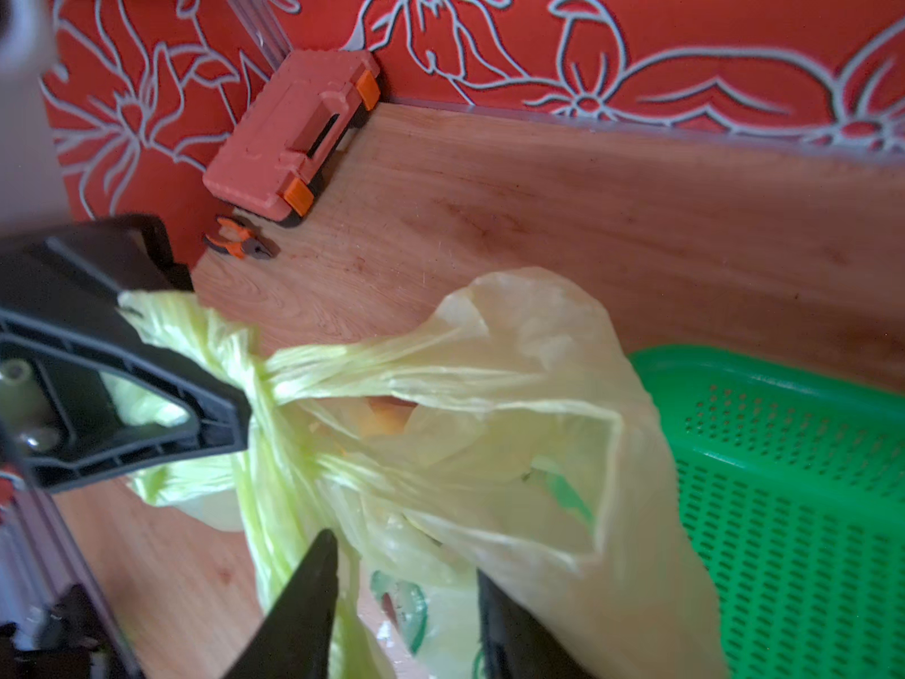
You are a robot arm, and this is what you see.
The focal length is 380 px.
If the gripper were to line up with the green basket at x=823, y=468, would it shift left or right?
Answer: right
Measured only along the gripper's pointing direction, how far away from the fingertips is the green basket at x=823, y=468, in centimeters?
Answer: around 12.1 centimeters
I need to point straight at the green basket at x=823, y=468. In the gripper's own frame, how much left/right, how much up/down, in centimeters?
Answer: 26.4 centimeters right; 9.4 centimeters down
